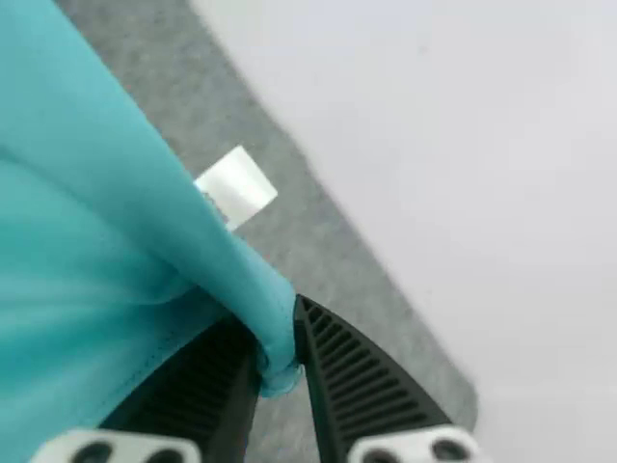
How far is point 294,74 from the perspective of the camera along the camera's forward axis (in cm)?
36.7

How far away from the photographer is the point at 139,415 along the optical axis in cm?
8.2

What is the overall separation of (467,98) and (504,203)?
3.72 inches

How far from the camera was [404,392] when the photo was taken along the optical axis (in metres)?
0.089

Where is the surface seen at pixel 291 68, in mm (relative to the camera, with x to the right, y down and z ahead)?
(-10, -131, 365)

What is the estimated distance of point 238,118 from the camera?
342 millimetres

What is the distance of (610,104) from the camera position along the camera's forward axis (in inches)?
11.73

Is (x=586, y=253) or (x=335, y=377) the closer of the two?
(x=335, y=377)

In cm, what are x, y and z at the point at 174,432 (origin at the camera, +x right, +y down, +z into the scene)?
(-2.3, 3.7, 7.8)

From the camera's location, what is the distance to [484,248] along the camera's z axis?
1.288 ft

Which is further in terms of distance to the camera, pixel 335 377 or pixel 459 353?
pixel 459 353

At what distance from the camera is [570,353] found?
0.433m

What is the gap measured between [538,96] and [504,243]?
128mm

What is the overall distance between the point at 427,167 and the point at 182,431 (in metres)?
0.327

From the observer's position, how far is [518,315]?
1.388ft

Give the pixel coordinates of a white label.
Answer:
(236, 188)

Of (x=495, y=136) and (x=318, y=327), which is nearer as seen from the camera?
(x=318, y=327)

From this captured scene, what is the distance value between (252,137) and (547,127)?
0.222 m
